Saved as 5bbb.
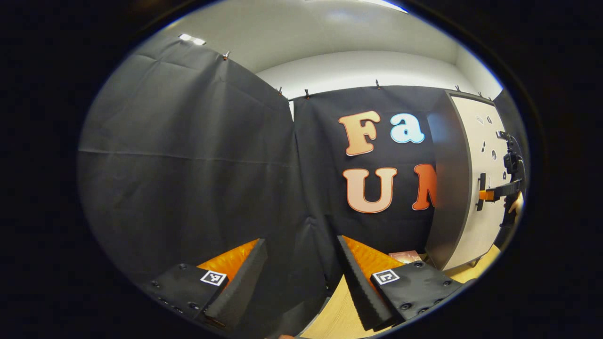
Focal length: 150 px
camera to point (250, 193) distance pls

0.602 m.

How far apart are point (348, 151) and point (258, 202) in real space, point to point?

0.650 m.

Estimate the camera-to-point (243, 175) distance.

0.573 m.

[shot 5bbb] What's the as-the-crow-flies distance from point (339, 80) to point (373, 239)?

1.473 m.

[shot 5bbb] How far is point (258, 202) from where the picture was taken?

0.636 m.

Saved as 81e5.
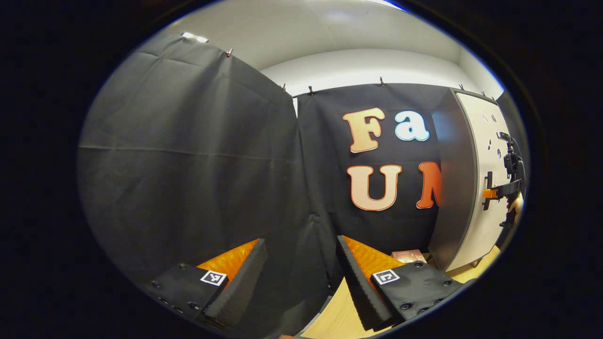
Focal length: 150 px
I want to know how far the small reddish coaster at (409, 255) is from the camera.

0.510 m.

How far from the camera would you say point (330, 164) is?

1.004 m.

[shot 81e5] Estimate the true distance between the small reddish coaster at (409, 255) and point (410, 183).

0.469 m.

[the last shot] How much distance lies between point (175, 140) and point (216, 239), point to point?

0.377 m.

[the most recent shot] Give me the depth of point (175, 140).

0.301 m.

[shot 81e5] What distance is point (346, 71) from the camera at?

1.032 m.

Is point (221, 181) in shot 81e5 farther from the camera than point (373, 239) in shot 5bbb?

No.

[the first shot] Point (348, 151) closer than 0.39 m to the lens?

No.

